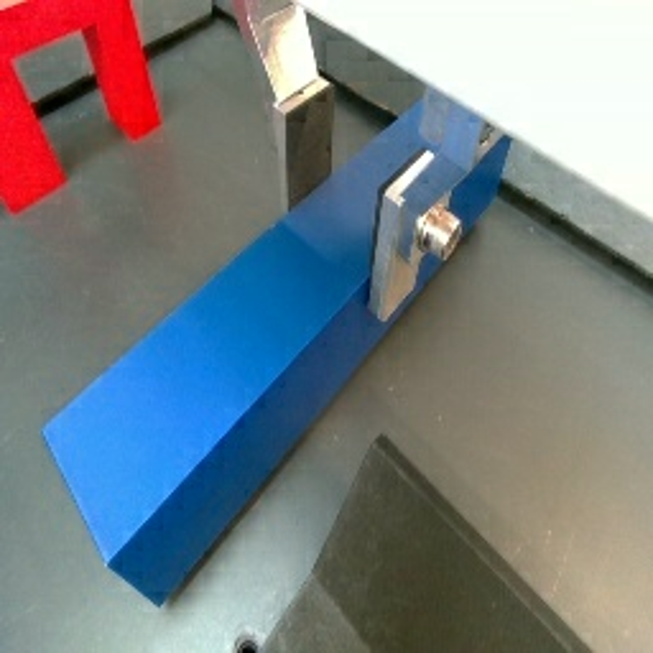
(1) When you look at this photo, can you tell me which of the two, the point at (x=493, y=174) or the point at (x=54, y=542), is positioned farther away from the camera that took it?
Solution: point at (x=493, y=174)
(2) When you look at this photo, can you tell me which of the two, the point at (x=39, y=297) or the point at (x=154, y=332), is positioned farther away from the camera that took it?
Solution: point at (x=39, y=297)
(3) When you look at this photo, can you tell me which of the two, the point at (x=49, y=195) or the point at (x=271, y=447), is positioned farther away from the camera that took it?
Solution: point at (x=49, y=195)
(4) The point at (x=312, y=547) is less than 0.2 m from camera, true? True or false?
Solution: true
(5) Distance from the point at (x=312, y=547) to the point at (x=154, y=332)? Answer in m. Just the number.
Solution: 0.075
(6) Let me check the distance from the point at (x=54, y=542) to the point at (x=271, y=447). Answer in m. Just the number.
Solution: 0.076
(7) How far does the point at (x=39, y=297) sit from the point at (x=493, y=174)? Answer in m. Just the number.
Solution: 0.224
